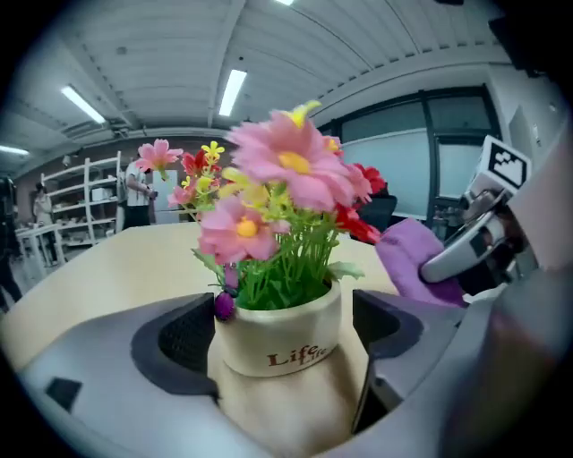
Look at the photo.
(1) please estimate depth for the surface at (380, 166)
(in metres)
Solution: Looks like 1.776 m.
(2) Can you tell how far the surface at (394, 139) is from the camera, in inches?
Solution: 58.7 in from the camera.
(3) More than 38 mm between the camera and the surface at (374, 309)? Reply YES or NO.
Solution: YES
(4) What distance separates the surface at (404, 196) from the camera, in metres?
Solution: 1.553 m, roughly.
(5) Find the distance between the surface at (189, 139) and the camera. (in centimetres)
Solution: I'd say 266.6 cm.
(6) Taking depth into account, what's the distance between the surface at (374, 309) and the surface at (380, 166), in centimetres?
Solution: My estimate is 243.7 cm.
